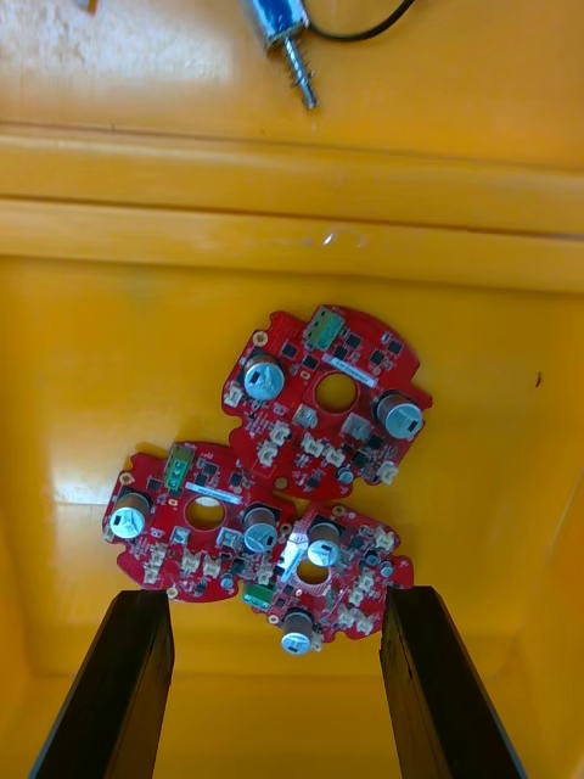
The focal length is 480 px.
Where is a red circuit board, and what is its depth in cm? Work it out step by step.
Position in the image: (292, 442)
Edges: (276, 487), (372, 318)
Apparent size = √((372 − 276)² + (487 − 318)²) = 194 px
Physical size ≈ 8.9 cm
Distance = focal length × physical size ÷ apparent size = 480 × 8.9 ÷ 194 = 22.0 cm
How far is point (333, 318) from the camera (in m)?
0.20
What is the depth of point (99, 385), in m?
0.22
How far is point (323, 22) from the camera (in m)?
0.17
